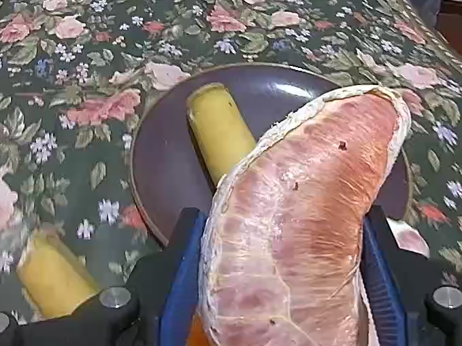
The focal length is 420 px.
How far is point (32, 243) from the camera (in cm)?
18.3
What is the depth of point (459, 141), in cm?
36.4
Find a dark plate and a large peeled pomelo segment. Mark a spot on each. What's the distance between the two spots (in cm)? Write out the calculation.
Dark plate: pixel (161, 164), depth: about 26.8 cm
Large peeled pomelo segment: pixel (297, 245), depth: about 10.0 cm
Difference across the image: about 8.4 cm
Depth difference = 26.8 - 10.0 = 16.8 cm
Distance = sqrt(difference across the image^2 + depth difference^2) = sqrt(8.4^2 + 16.8^2) = 18.8 cm
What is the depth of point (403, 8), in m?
0.629
